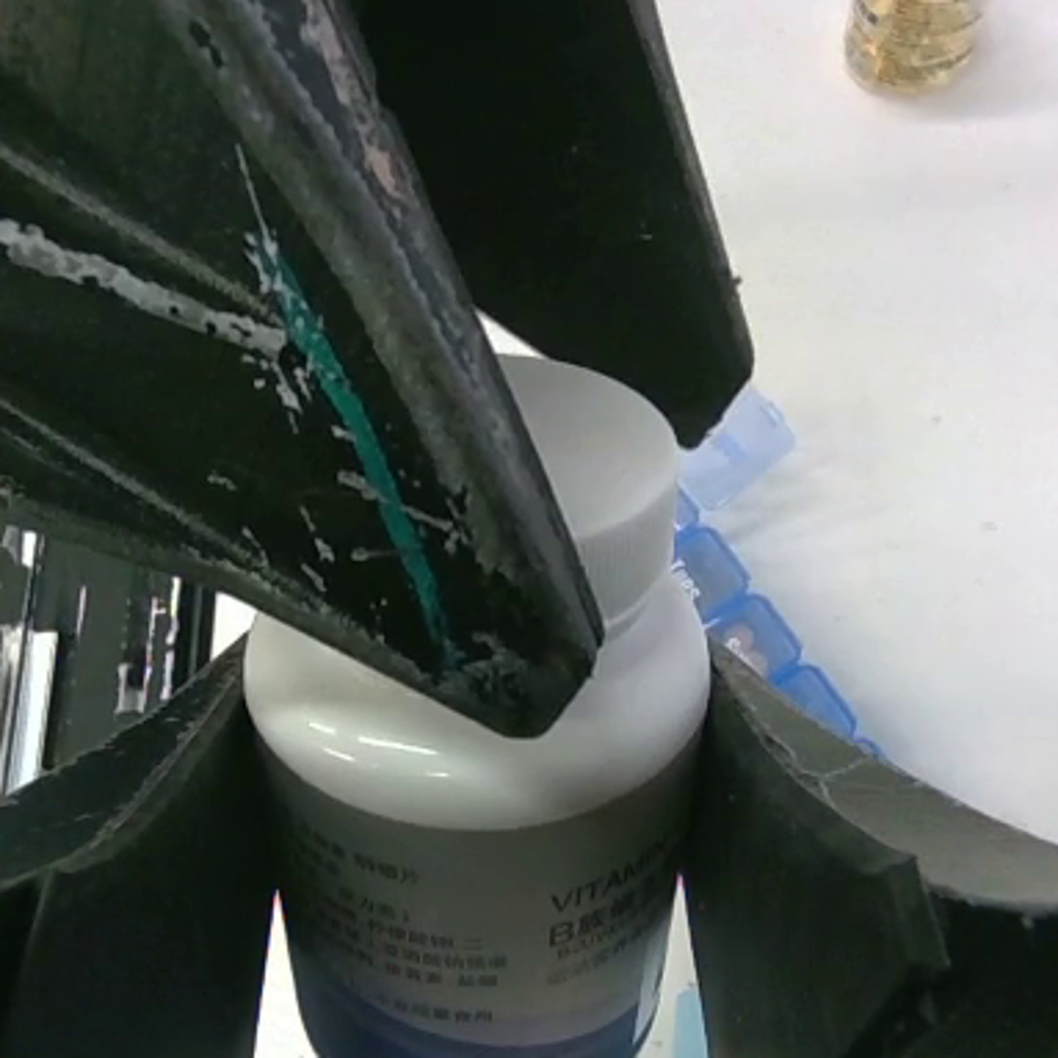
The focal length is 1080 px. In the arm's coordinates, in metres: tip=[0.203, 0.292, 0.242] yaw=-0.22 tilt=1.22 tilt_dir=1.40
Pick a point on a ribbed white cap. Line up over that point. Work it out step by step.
Ribbed white cap: pixel (603, 446)
Spot straight below the gripper: (483, 647)
Error right in the image ~ 0.018 m
Error up in the image ~ 0.007 m
Image right, in the arm's axes = (cos(yaw), sin(yaw)) = (cos(-0.22), sin(-0.22)) = (0.976, -0.218)
Image up, in the arm's axes = (-sin(yaw), cos(yaw)) = (0.218, 0.976)
Move = error right * image right + error up * image up = 0.018 * (0.976, -0.218) + 0.007 * (0.218, 0.976) = (0.019, 0.003) m
Goal = tip + move = (0.203, 0.292) + (0.019, 0.003) = (0.222, 0.295) m
Length of the move = sqrt(0.019**2 + 0.003**2) = 0.019 m
Lined up already (within 0.02 m)? 0.019 < 0.02, so yes
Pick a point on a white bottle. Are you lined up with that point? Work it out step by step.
White bottle: pixel (476, 874)
Spot straight below the gripper: (483, 647)
Error right in the image ~ 0.005 m
Error up in the image ~ -0.031 m
Image right, in the arm's axes = (cos(yaw), sin(yaw)) = (cos(-0.22), sin(-0.22)) = (0.976, -0.218)
Image up, in the arm's axes = (-sin(yaw), cos(yaw)) = (0.218, 0.976)
Move = error right * image right + error up * image up = 0.005 * (0.976, -0.218) + (-0.031) * (0.218, 0.976) = (-0.002, -0.031) m
Goal = tip + move = (0.203, 0.292) + (-0.002, -0.031) = (0.201, 0.261) m
Length of the move = sqrt((-0.002)**2 + (-0.031)**2) = 0.031 m
Lined up (within 0.02 m)? 0.031 >= 0.02, so no
